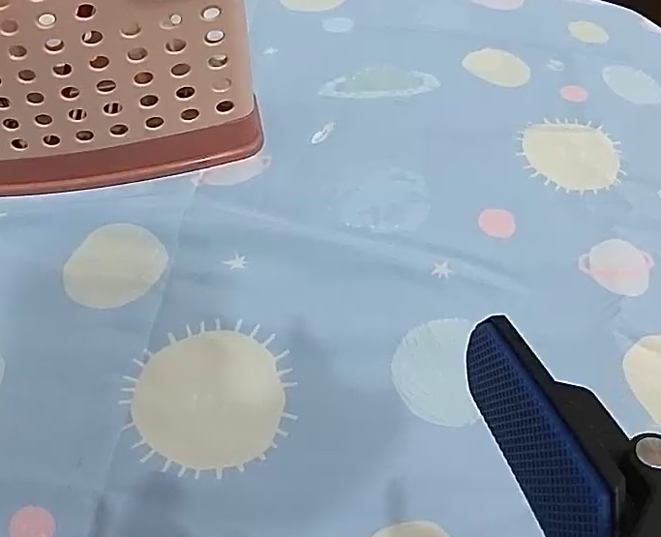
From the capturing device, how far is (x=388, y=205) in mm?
301

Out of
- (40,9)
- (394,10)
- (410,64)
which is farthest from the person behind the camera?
(394,10)

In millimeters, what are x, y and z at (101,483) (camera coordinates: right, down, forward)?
(-85, 87, 213)

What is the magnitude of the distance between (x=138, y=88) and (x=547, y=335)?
22.6cm

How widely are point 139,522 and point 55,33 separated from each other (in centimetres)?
21.5

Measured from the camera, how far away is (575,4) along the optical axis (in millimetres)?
450

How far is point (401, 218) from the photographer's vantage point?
0.296 m

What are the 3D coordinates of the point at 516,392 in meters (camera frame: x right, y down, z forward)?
(0.029, 0.020, 0.090)

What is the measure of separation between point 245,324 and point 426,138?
0.153 metres

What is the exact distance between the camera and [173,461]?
0.221 m

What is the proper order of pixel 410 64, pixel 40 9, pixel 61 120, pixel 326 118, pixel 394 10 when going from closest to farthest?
pixel 40 9, pixel 61 120, pixel 326 118, pixel 410 64, pixel 394 10

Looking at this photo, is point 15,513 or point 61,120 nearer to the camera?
point 15,513

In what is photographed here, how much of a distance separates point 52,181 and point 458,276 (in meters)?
0.221

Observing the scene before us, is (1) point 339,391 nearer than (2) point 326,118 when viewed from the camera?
Yes

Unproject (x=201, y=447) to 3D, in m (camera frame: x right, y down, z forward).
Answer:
(-0.048, 0.071, 0.225)

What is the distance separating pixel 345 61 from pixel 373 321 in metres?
0.202

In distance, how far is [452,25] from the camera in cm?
41.6

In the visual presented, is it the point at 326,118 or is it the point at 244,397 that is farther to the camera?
the point at 326,118

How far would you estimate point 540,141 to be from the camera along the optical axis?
33.4 cm

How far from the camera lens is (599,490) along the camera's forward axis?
65 mm

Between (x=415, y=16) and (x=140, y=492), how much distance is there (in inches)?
14.58

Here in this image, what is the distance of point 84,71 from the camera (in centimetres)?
25.8

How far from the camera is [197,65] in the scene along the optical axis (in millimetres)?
276
